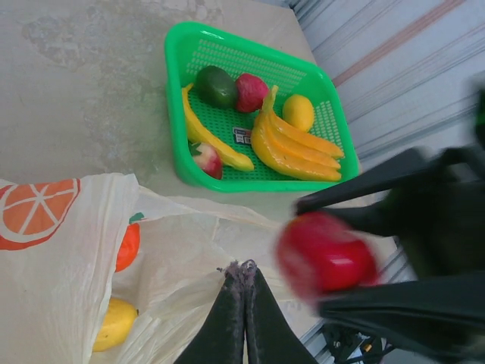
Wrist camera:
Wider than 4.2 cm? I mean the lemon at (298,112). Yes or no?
Yes

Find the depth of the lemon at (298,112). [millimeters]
593 mm from the camera.

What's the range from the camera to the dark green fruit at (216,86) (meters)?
The camera is 0.484 m from the dark green fruit at (216,86).

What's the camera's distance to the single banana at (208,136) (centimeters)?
45.8 cm from the camera.

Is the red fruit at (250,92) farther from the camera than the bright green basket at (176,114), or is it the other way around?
The red fruit is farther.

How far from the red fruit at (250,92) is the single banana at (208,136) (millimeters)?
126 mm

